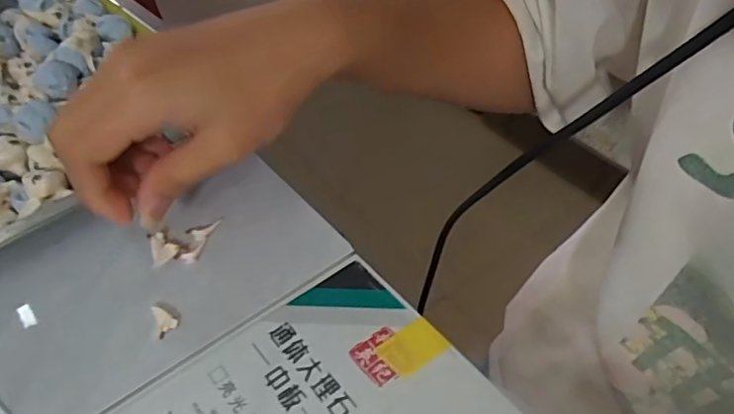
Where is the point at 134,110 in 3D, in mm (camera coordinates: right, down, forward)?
(-89, -37, 215)

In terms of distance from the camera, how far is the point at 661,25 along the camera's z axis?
0.772 feet

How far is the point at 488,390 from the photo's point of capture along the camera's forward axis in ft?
0.76

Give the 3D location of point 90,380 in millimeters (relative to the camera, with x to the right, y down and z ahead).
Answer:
(-117, 73, 237)

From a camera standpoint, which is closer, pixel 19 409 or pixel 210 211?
pixel 19 409

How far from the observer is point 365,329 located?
253mm

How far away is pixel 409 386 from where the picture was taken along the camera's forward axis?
23.3cm

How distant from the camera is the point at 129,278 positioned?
0.27 metres

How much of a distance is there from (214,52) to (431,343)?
0.15 metres

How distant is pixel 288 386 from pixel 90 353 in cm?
9.0

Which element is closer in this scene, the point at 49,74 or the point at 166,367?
the point at 166,367

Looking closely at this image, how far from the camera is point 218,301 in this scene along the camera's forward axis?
26.0cm

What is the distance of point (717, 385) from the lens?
26.1cm

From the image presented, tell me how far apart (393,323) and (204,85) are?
0.426 ft

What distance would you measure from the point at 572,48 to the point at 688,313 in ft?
0.45

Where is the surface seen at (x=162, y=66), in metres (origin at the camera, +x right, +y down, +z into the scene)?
(-0.078, -0.054, 0.215)

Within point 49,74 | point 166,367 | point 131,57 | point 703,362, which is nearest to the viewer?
point 131,57

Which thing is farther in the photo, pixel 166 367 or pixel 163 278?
pixel 163 278

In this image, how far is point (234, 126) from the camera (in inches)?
9.21

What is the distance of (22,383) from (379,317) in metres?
0.15

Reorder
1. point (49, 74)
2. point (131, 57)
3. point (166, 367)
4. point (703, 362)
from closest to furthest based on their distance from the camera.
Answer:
point (131, 57), point (166, 367), point (703, 362), point (49, 74)

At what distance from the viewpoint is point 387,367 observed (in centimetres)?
23.9

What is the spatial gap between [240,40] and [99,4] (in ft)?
0.82
